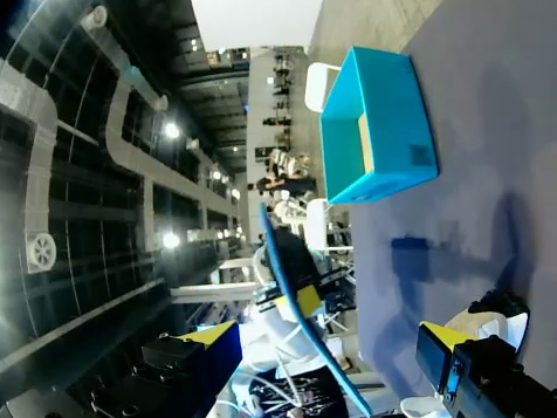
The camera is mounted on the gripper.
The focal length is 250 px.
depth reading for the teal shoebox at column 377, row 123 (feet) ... 1.3
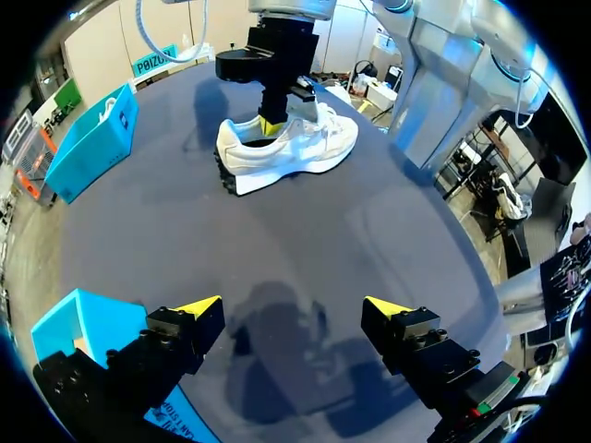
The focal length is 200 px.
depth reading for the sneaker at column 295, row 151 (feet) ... 1.0
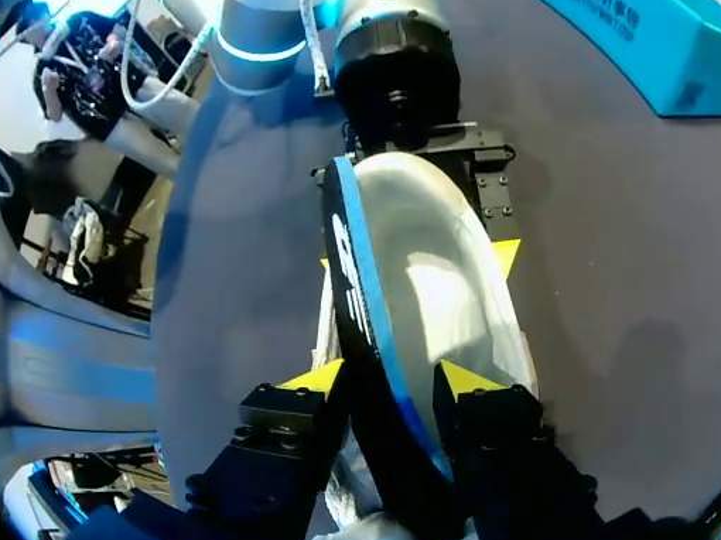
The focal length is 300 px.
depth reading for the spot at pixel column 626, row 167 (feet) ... 0.6
